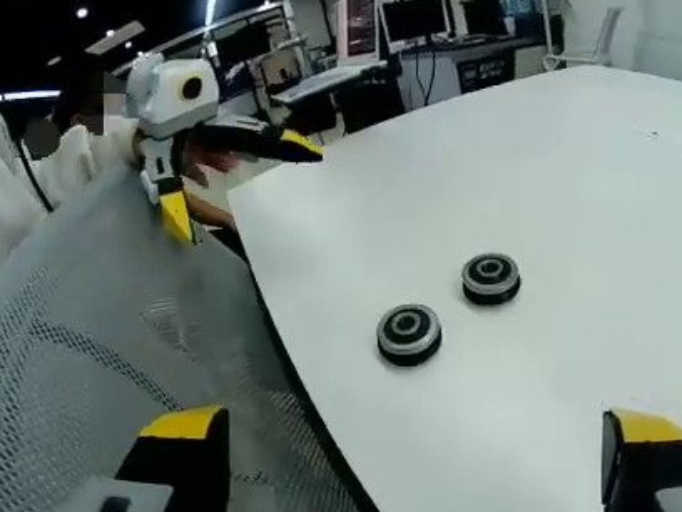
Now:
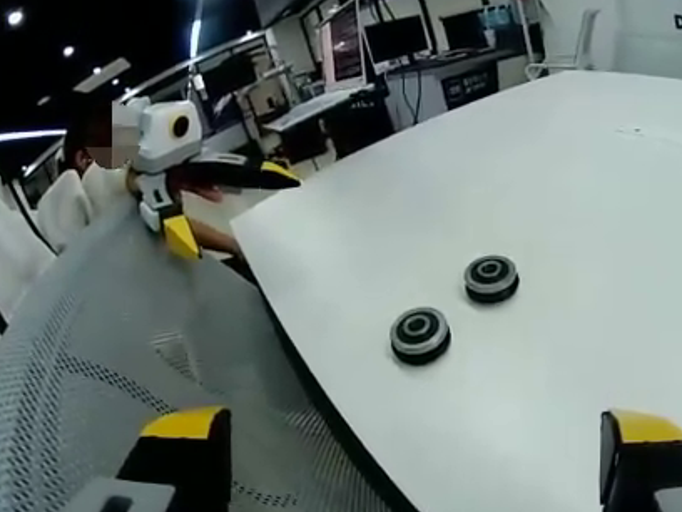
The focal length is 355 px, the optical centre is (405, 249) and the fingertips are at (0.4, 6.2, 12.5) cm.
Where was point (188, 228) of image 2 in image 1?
[183, 205]
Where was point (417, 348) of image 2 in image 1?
[405, 349]
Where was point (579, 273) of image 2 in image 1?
[580, 280]
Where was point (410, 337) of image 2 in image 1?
[398, 336]
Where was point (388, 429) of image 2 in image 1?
[371, 432]
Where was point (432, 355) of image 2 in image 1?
[421, 356]
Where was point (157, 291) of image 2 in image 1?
[147, 263]
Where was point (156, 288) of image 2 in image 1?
[146, 259]
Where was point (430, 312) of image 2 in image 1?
[421, 309]
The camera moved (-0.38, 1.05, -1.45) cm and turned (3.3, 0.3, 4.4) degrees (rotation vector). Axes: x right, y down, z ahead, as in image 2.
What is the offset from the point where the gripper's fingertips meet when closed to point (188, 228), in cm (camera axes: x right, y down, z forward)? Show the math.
Same point in image 1: (183, 205)
Lens distortion: too large to triangulate
Depth by eye ≈ 26.9 cm
Right of the camera ≈ -19.1 cm
Down from the camera ≈ -1.8 cm
Offset = (right, down, depth) - fingertips = (-19.1, -1.8, 26.9) - (0.4, 6.2, 12.5) = (-19.5, -8.0, 14.4) cm
Between the fingers? no
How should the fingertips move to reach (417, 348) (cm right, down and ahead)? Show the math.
Same point in image 1: (405, 349)
Lens distortion: small
Without the rotation = (405, 349) rotated by (-3.3, -0.3, -4.4) degrees = (412, 371)
Shift in y = 371 - 348 = 23 px
Pixels from centre = 371 - 249 = 122 px
Depth = (focal length × move down - pixels from centre × move ahead) / shift = (355 × 1.05 - 122 × (-1.45)) / 23 = (372.75 - (-176.9)) / 23 = 549.65 / 23 = 23.9 cm
Right of the camera ≈ 0.8 cm
Down from the camera ≈ 6.9 cm
Offset = (right, down, depth) - fingertips = (0.8, 6.9, 23.9) - (0.4, 6.2, 12.5) = (0.4, 0.7, 11.4) cm
Between the fingers? no
